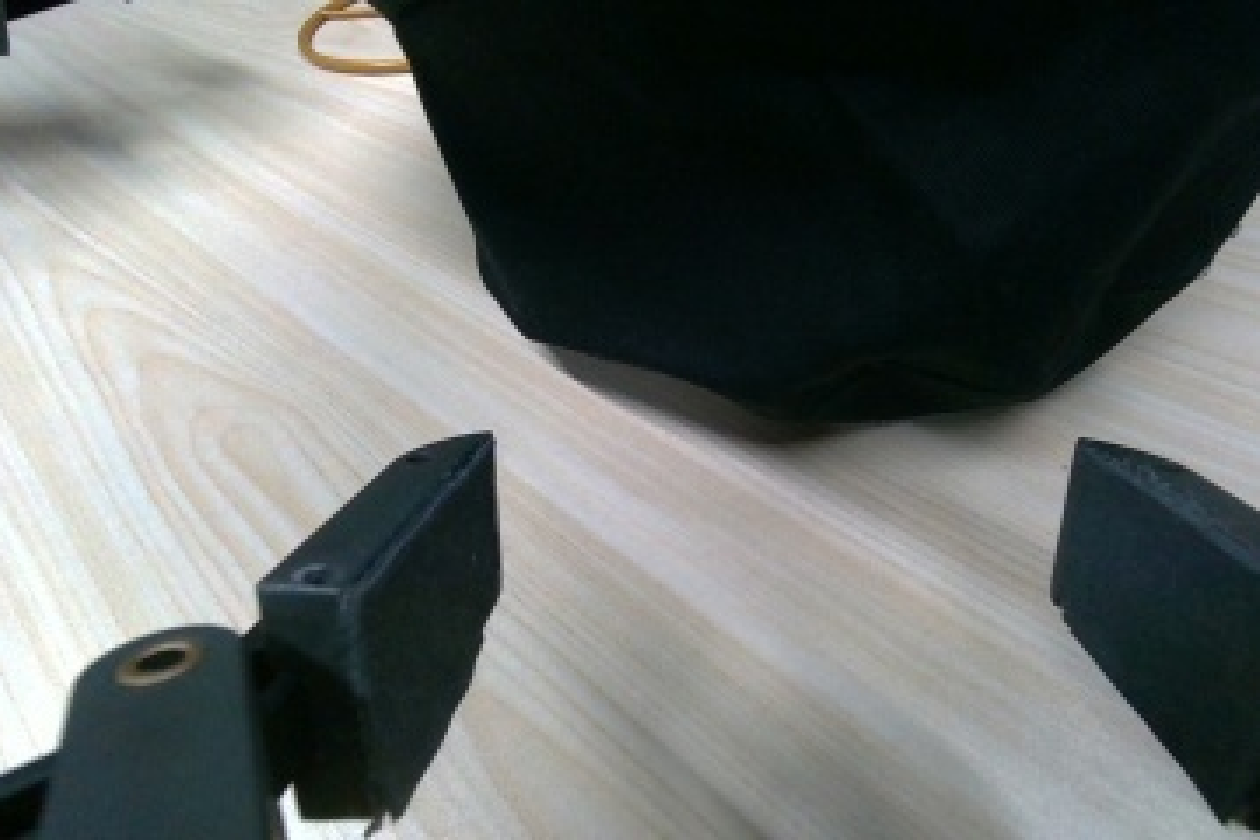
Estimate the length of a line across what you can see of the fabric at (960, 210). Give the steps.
True span ≈ 15.1 cm
Endpoints: (470, 210), (1244, 210)
Apparent span = 1244 - 470 = 774 px
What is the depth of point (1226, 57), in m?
0.108
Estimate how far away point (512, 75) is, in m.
0.131
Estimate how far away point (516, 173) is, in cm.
14.7
